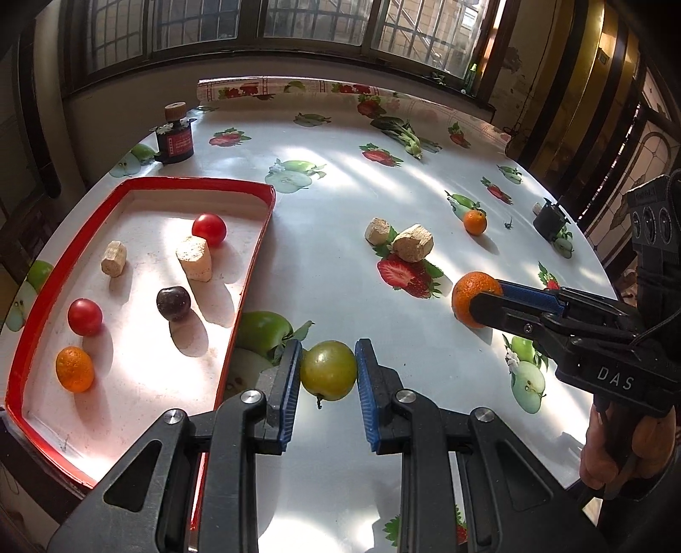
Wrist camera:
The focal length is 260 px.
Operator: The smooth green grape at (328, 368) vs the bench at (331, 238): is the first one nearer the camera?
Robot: Yes.
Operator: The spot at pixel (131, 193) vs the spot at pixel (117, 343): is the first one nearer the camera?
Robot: No.
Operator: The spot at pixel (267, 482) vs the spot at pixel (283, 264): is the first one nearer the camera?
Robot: Yes.
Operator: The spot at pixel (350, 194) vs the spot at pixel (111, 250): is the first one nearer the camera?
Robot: No.
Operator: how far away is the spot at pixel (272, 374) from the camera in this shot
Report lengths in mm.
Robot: 97 millimeters.
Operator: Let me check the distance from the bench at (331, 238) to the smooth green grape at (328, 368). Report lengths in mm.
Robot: 178 millimeters.
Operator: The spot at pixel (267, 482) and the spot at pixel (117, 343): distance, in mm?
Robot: 154 millimeters.
